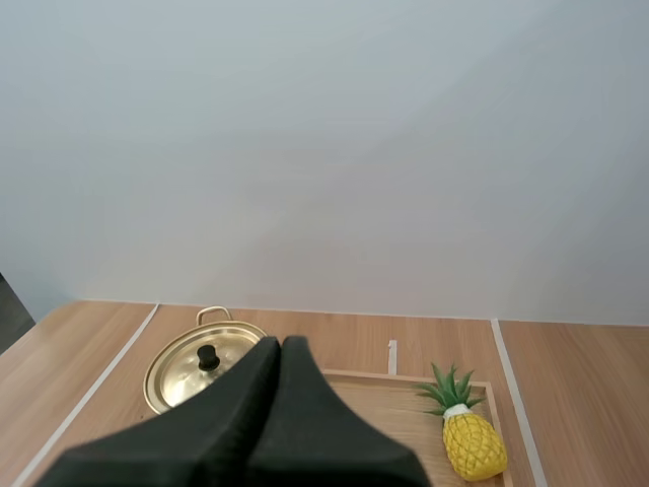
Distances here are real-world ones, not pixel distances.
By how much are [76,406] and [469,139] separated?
2.170 ft

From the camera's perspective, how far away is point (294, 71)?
19.31 inches

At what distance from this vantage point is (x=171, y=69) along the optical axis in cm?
51.5

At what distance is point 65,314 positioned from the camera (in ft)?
2.469

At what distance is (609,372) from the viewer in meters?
0.542

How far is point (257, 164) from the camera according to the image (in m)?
0.570

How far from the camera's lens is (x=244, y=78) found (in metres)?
0.505

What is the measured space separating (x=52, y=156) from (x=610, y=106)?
789 millimetres

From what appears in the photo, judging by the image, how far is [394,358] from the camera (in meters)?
0.597

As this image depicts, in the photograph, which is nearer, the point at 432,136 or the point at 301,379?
the point at 301,379

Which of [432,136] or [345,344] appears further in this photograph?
[345,344]

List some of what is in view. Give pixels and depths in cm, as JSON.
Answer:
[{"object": "pineapple", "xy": [472, 441], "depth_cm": 40.8}, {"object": "pot", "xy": [204, 370], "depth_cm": 50.3}, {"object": "tray", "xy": [397, 402], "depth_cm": 52.1}]

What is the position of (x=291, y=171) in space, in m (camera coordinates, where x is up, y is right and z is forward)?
(0.109, -0.051, 0.568)

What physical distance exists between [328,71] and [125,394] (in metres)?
0.538

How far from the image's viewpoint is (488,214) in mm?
552

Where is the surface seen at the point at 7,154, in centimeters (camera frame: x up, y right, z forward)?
(15.1, -52.0, 63.3)

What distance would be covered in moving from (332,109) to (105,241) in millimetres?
482

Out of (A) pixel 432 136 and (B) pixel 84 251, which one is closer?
(A) pixel 432 136
